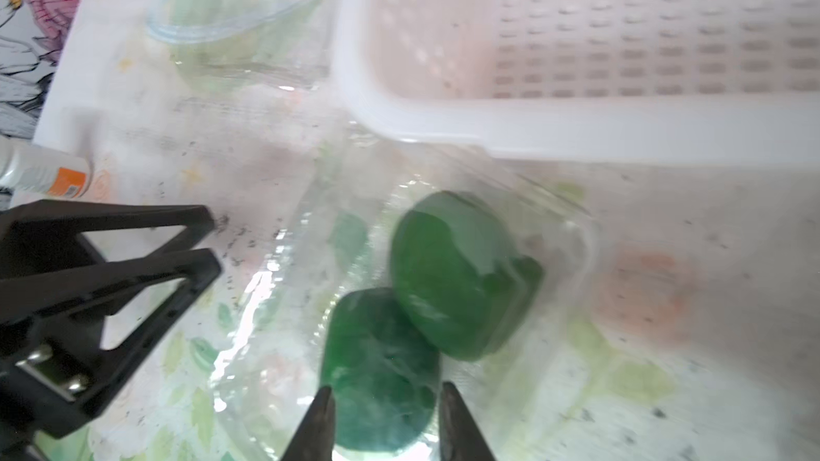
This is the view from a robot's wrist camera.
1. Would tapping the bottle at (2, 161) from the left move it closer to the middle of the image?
yes
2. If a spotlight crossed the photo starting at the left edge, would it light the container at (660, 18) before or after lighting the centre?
after
